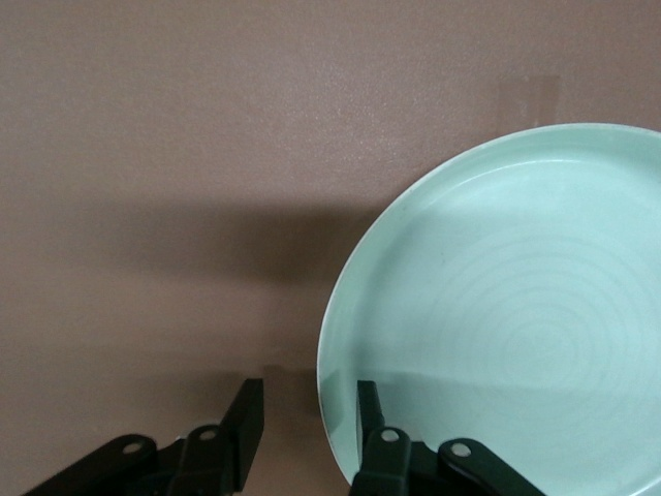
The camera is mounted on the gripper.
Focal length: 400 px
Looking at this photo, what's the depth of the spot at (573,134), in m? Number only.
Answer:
0.145
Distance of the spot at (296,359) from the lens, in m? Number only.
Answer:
0.169
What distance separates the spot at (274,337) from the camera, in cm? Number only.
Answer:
16.8
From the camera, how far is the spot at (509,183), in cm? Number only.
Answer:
15.3
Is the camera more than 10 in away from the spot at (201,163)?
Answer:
No
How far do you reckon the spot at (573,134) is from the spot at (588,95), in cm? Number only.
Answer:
1.8
